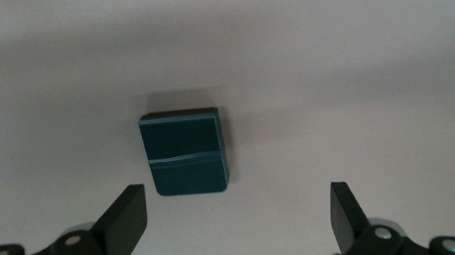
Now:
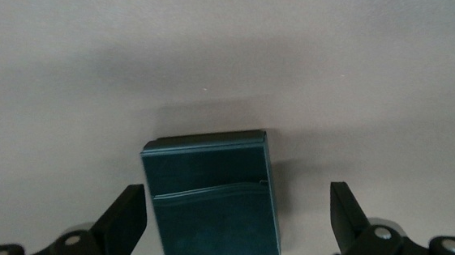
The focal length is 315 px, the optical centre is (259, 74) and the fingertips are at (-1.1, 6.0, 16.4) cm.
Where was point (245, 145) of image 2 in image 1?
[203, 117]
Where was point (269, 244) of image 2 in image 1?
[220, 176]
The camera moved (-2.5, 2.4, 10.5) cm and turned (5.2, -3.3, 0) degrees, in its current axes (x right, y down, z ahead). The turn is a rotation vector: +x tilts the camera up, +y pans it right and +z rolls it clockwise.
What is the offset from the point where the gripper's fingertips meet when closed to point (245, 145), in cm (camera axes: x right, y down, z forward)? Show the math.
Same point in image 1: (203, 117)
Lens distortion: small
Without the rotation = (203, 117) rotated by (-5.2, 3.3, 0) degrees = (221, 146)
Shift in x = 221 - 245 = -24 px
Pixels from centre = 221 - 259 = -38 px
Depth = (focal length · move right - pixels from centre · move ahead) / shift = (315 · (-2.5) - (-38) · 10.5) / (-24) = (-787.5 - (-399)) / (-24) = -388.5 / (-24) = 16.2 cm
Right of the camera = (x - centre x) · depth / focal length = (245 - 259) · 16.2 / 315 = -0.7 cm
Down from the camera = (y - centre y) · depth / focal length = (145 - 74) · 16.2 / 315 = 3.7 cm
From the fingertips = (right, down, depth) - fingertips = (-0.7, 3.7, 16.2) - (-1.1, 6.0, 16.4) = (0.4, -2.3, -0.2) cm
Between the fingers? no
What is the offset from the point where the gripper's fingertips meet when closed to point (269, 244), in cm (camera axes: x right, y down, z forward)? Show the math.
Same point in image 1: (220, 176)
Lens distortion: small
Without the rotation = (220, 176) rotated by (-5.2, 3.3, 0) degrees = (237, 208)
Shift in y = 208 - 244 = -36 px
Pixels from centre = 208 - 74 = 134 px
Depth = (focal length · move down - pixels from centre · move ahead) / shift = (315 · 2.4 - 134 · 10.5) / (-36) = (756 - 1407) / (-36) = -651 / (-36) = 18.1 cm
Right of the camera = (x - centre x) · depth / focal length = (269 - 259) · 18.1 / 315 = 0.6 cm
Down from the camera = (y - centre y) · depth / focal length = (244 - 74) · 18.1 / 315 = 9.8 cm
From the fingertips = (right, down, depth) - fingertips = (0.6, 9.8, 18.1) - (-1.1, 6.0, 16.4) = (1.7, 3.8, 1.7) cm
Between the fingers? no
